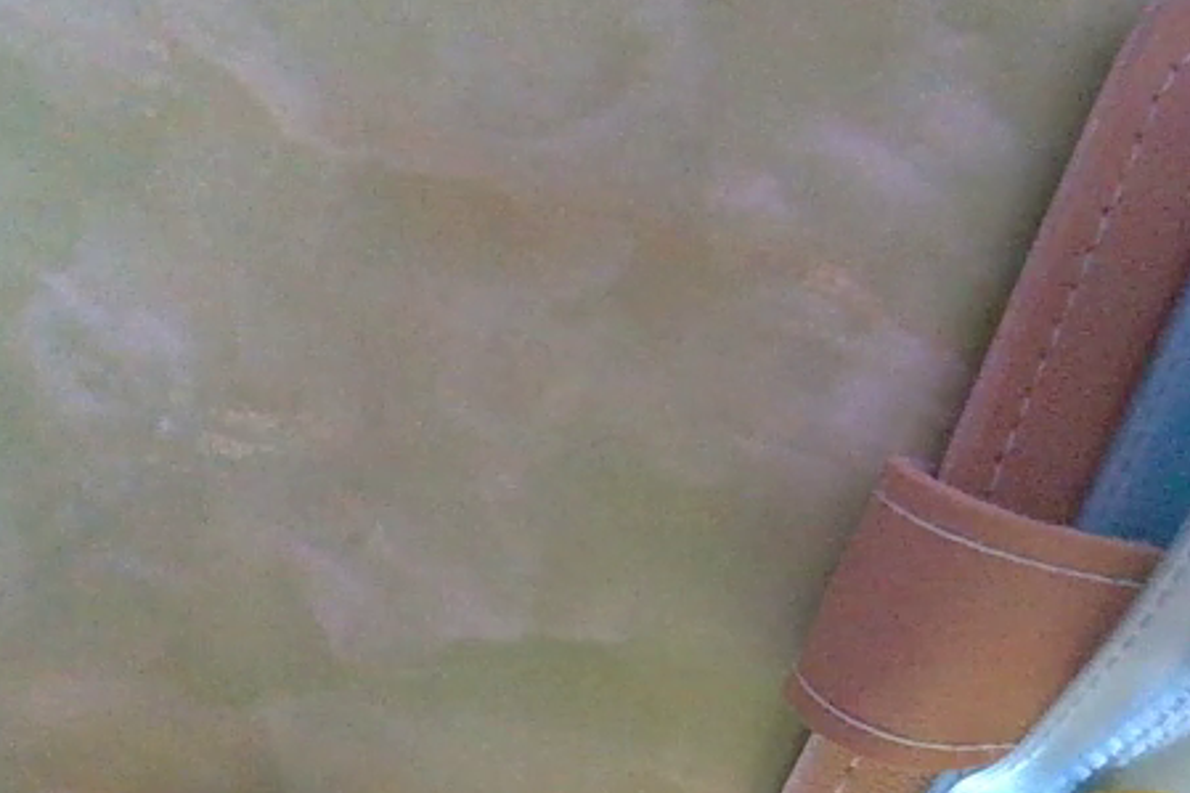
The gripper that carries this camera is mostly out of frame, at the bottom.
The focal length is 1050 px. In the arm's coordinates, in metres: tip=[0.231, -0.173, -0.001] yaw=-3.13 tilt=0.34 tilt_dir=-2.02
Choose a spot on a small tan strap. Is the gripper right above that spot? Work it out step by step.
Small tan strap: pixel (963, 611)
Spot straight below the gripper: (666, 775)
Offset right in the picture ≈ 0.019 m
Offset up in the picture ≈ 0.022 m
Picture right, in the arm's axes = (cos(yaw), sin(yaw)) = (cos(-3.13), sin(-3.13)) = (-1.000, -0.012)
Picture up, in the arm's axes = (-sin(yaw), cos(yaw)) = (0.012, -1.000)
Move = offset right × picture right + offset up × picture up = 0.019 × (-1.000, -0.012) + 0.022 × (0.012, -1.000) = (-0.019, -0.022) m
New position = tip + move = (0.231, -0.173) + (-0.019, -0.022) = (0.212, -0.195) m
Length of the move = √((-0.019)² + (-0.022)²) = 0.029 m
Lined up (within 0.02 m)? 0.029 ≥ 0.02, so no
